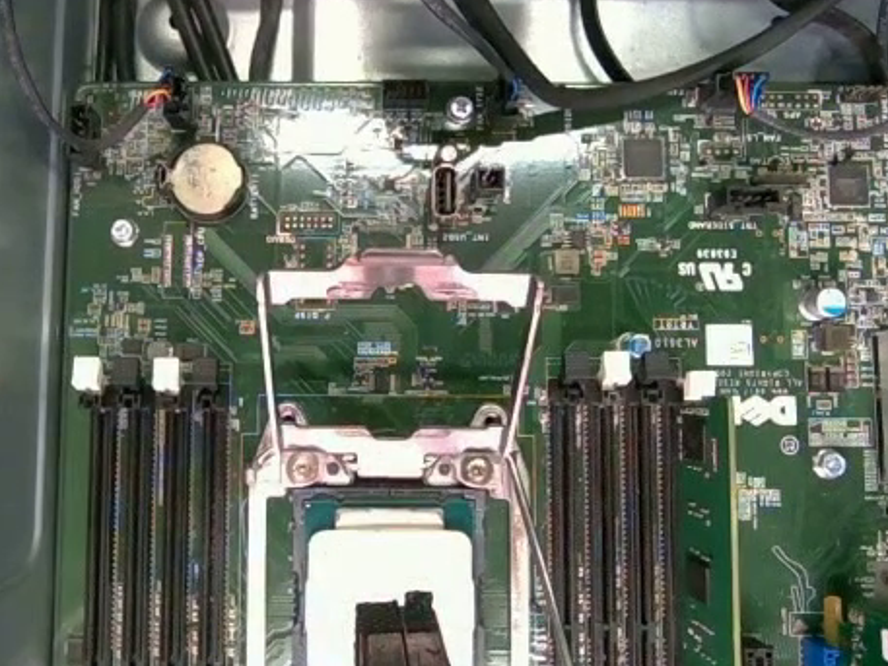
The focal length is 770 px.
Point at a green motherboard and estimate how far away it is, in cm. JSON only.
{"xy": [710, 268], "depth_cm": 21.5}
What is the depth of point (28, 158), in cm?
19.8
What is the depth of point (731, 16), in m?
0.234
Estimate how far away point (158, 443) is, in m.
0.210
